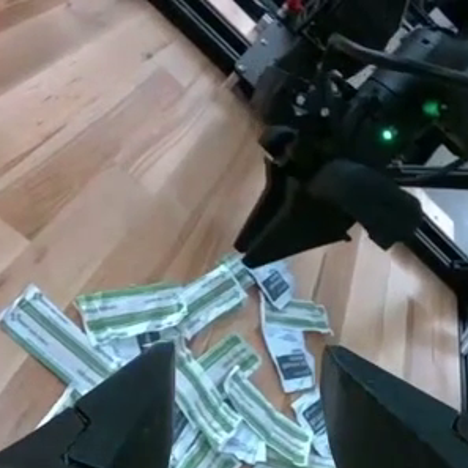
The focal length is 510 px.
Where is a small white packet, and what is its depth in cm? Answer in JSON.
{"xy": [35, 322], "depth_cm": 31.2}
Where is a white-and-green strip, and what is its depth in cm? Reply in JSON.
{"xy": [287, 438], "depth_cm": 38.3}
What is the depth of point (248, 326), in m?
0.42
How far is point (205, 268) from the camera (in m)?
0.43
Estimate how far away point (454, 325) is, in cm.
65.8
